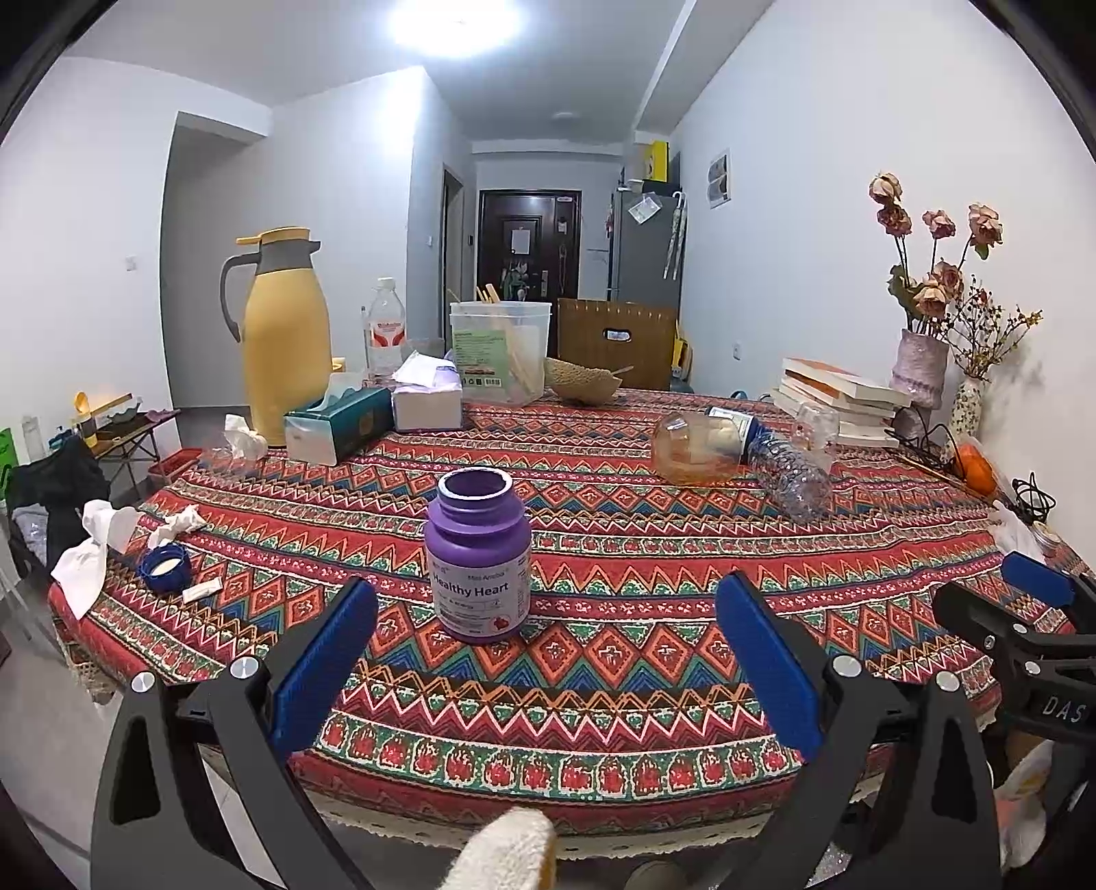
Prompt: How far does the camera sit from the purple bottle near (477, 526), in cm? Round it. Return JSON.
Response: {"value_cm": 22}

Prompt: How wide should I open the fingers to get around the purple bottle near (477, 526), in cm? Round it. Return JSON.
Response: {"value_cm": 6}

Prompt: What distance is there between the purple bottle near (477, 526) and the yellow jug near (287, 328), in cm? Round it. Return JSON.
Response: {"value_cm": 45}

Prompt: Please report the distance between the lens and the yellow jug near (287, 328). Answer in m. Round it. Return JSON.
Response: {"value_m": 0.46}

